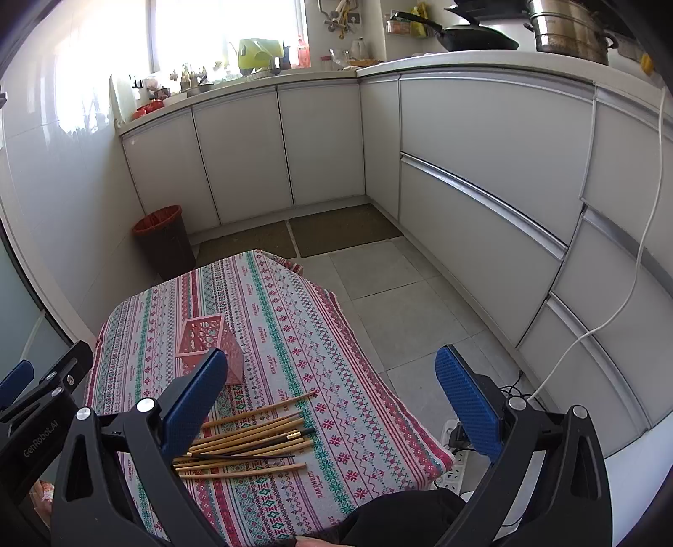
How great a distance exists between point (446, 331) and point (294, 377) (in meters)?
0.558

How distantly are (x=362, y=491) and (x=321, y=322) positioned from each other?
0.317m

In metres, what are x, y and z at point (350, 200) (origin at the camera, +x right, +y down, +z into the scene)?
(0.101, -0.444, 1.446)

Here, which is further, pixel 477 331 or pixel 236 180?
pixel 236 180

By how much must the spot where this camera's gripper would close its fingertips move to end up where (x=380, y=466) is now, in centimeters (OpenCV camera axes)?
(6.4, 21.7, 15.1)

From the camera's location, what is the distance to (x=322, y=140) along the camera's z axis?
3.868 feet

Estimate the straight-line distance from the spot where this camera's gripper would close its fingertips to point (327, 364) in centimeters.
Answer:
31.2

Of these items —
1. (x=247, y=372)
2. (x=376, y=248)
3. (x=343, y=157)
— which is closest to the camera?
(x=247, y=372)

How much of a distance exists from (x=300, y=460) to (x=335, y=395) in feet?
0.385

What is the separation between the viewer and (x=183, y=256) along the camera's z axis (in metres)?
1.093

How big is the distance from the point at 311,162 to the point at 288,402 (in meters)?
1.173

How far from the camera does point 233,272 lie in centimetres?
63.5

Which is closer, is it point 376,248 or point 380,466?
point 380,466

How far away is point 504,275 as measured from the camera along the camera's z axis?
0.581 meters

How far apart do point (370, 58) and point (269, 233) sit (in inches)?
52.91

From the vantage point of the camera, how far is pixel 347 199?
1.437 metres

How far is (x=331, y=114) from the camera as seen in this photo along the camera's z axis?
110.3cm

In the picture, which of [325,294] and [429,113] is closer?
[325,294]

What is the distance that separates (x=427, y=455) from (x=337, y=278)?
77.6cm

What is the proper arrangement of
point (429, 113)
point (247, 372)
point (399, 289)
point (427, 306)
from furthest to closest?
point (399, 289) > point (427, 306) > point (429, 113) > point (247, 372)

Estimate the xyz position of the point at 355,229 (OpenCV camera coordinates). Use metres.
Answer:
(0.114, -0.244, 1.293)

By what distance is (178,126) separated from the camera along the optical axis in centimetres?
90.9

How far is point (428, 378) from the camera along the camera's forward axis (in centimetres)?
64.8

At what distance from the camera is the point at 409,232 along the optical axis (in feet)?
3.687

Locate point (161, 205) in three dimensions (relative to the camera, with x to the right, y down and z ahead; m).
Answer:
(-0.902, -0.381, 1.114)

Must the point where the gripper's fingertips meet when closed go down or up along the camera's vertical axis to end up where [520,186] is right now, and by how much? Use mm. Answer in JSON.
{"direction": "up", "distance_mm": 245}

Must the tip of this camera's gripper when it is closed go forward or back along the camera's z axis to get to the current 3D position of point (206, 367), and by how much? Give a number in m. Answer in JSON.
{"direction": "back", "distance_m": 0.036}
